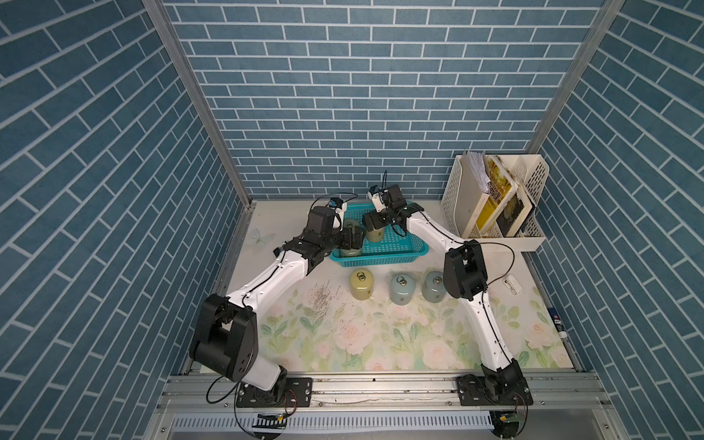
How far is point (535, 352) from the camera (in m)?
0.827
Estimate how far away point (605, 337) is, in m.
0.750
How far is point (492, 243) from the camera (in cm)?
62.1
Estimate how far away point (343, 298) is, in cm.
94.2
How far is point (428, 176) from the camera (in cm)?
118.2
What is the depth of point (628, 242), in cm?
68.7
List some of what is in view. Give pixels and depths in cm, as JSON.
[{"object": "white binder with papers", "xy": [474, 176], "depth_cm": 88.7}, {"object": "yellow cover book", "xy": [503, 185], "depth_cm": 94.2}, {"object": "dark cover book", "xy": [510, 219], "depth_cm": 102.3}]
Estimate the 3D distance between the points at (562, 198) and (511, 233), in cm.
20.5
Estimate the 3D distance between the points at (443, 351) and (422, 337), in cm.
7.2
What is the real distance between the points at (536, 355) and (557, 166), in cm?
63.4
